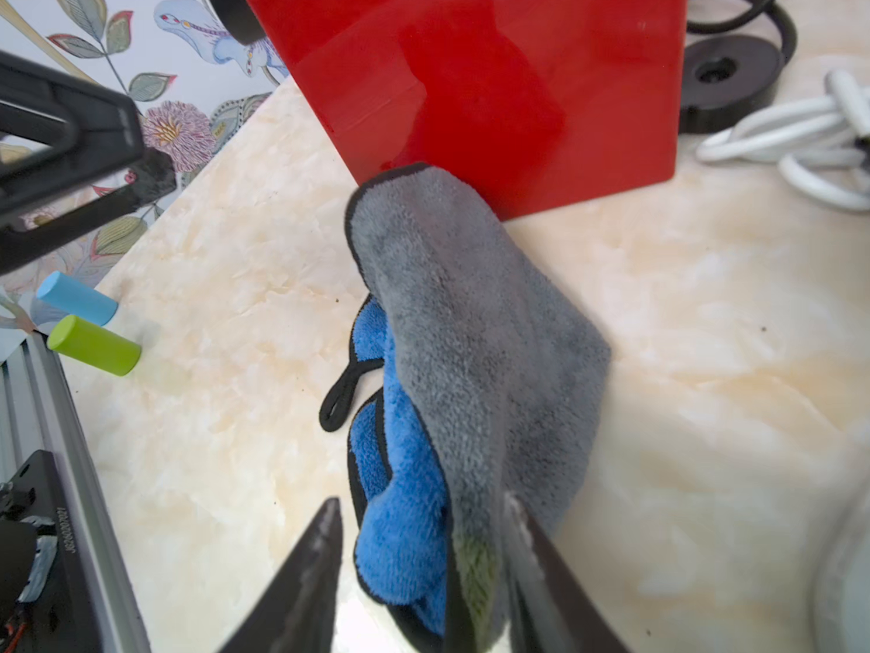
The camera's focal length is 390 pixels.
Quick check: fingertips to the green cylinder located at (94, 346), along the approach axis, how far?

21.5 centimetres

Align with the green cylinder located at (94, 346): left or right?

Left

